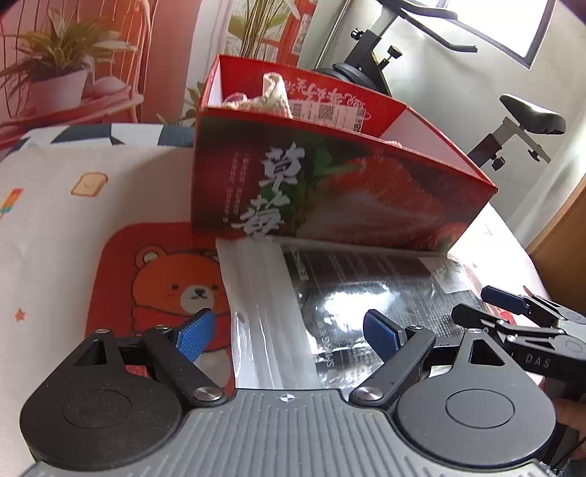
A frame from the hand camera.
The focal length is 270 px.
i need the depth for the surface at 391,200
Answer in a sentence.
The image puts the surface at 391,200 at a depth of 224 mm.

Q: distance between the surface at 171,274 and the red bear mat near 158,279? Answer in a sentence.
distance from the surface at 171,274 to the red bear mat near 158,279 is roughly 13 mm

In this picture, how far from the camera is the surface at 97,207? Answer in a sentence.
The estimated depth of the surface at 97,207 from the camera is 232 mm.

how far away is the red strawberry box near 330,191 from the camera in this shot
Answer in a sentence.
Measured from the camera, the red strawberry box near 330,191 is 208 mm away.

